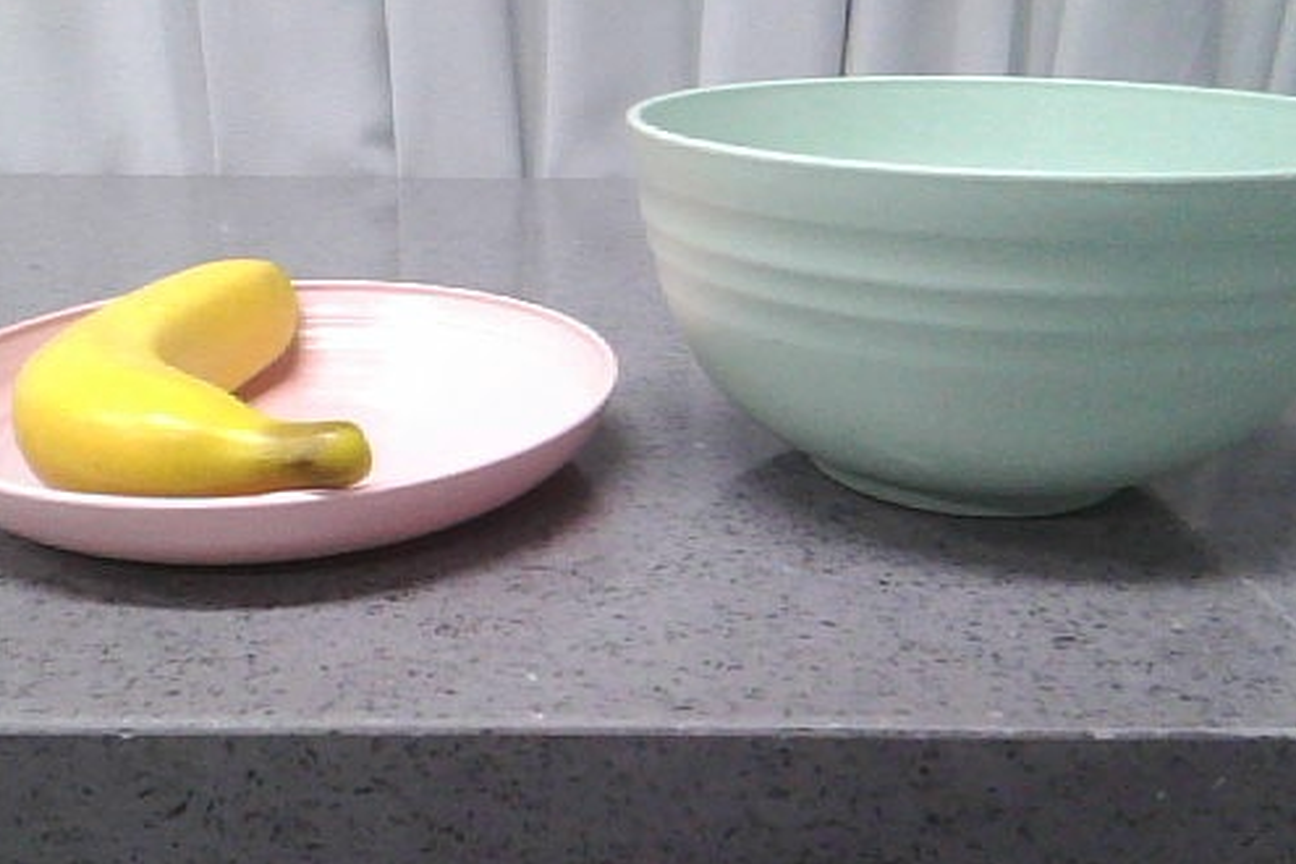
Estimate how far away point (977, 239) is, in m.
0.262
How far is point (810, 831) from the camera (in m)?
0.260
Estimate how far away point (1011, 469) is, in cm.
29.8
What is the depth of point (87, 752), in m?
0.254
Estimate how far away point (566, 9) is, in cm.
79.5
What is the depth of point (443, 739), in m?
0.253
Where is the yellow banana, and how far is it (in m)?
(142, 396), 0.285 m
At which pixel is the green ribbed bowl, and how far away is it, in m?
(951, 297), 0.270 m
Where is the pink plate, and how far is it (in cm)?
(467, 391), 42.9 cm
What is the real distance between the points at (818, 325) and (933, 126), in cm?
18.2
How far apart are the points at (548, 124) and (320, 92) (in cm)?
14.6
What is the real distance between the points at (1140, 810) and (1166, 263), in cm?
11.0
